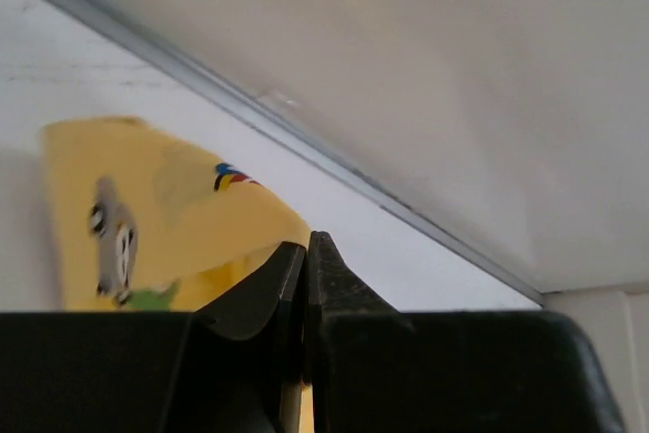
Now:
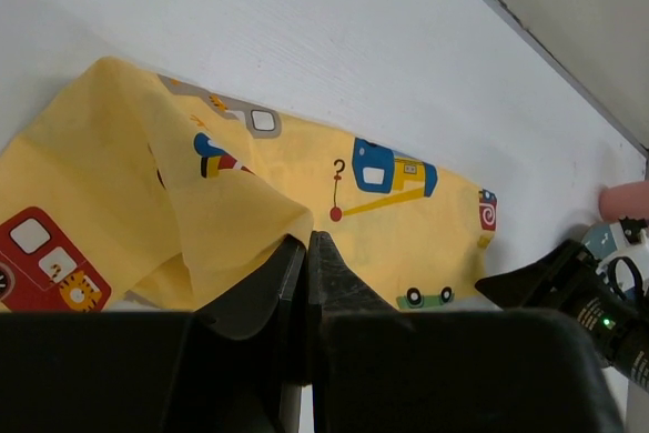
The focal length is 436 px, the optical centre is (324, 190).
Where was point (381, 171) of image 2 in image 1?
hidden
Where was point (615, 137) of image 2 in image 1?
[510, 292]
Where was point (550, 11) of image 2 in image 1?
[436, 202]
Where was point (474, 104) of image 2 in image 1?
hidden
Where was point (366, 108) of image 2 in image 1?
hidden
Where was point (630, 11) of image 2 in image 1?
[500, 205]
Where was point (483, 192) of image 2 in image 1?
hidden
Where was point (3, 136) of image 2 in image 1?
out of view
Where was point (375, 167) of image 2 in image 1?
hidden
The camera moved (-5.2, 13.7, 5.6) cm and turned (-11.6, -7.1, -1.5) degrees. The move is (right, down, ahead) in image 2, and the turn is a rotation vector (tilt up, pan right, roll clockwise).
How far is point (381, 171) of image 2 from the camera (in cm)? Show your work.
Same point in image 1: hidden, so can't triangulate
Depth: about 42.8 cm
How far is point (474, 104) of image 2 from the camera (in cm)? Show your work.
Same point in image 1: hidden, so can't triangulate
Depth: about 53.1 cm
